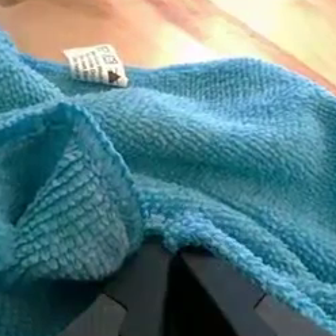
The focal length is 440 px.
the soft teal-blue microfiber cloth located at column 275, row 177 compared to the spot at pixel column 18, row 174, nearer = spot at pixel column 18, row 174
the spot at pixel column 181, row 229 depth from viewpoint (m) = 0.104
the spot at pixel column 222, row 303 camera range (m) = 0.071
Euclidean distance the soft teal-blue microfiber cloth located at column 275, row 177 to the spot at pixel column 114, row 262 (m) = 0.066
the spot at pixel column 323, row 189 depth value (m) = 0.143
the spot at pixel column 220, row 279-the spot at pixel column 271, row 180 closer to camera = spot at pixel column 220, row 279
